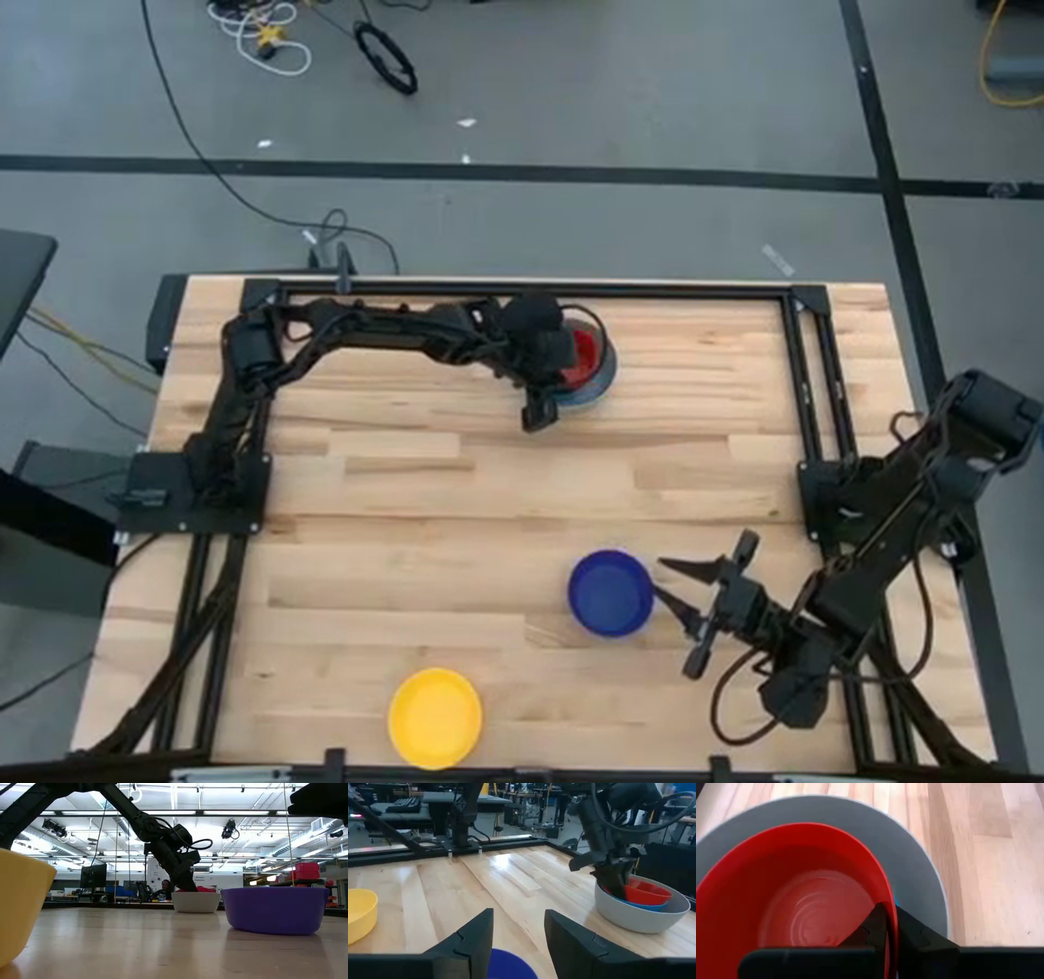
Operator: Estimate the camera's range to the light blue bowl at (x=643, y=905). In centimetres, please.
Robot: 34.9 centimetres
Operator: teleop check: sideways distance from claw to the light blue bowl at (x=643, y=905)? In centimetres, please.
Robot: 24.2 centimetres right
